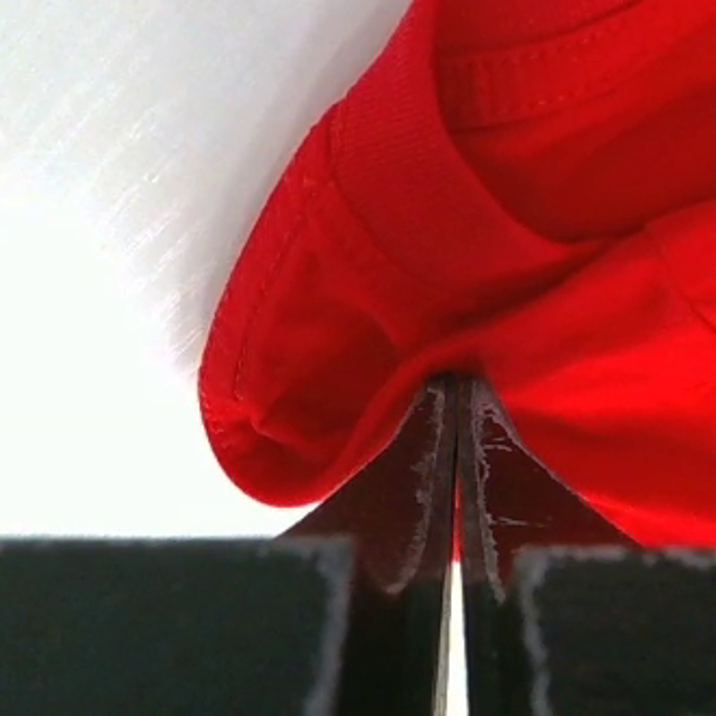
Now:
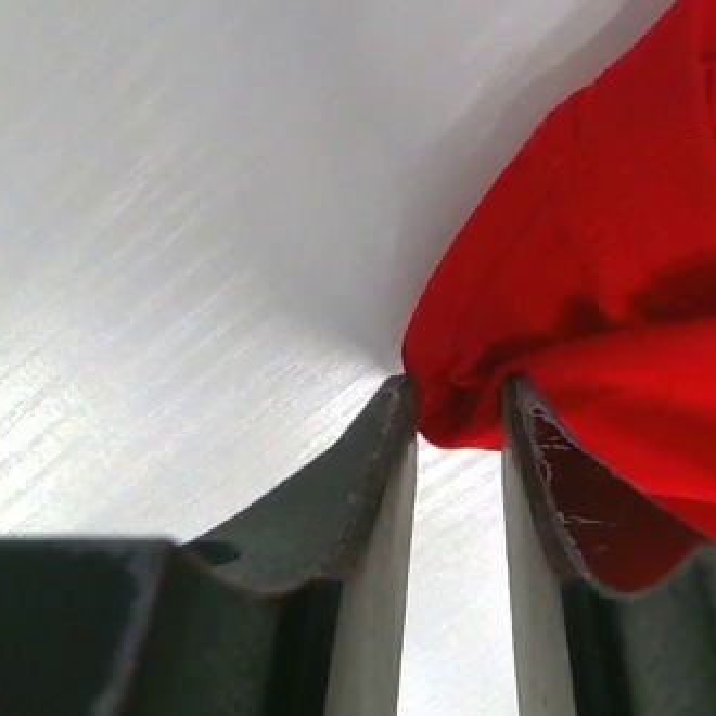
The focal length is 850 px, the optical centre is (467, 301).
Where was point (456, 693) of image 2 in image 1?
hidden
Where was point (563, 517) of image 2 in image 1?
on the gripper
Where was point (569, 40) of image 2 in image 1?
[328, 28]
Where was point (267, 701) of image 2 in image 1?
on the gripper
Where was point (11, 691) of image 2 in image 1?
on the gripper
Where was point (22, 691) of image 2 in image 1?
on the gripper
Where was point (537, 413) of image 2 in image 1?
on the gripper
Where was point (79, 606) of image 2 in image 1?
on the gripper
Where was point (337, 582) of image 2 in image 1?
on the gripper
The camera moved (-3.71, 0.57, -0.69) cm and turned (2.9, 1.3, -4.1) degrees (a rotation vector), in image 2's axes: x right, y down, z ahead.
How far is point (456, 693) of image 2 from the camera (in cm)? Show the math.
In image 1: hidden, so can't triangulate
Depth ≈ 19.5 cm
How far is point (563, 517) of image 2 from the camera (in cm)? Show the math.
In image 1: it moves with the camera, so can't triangulate
Depth ≈ 8.7 cm
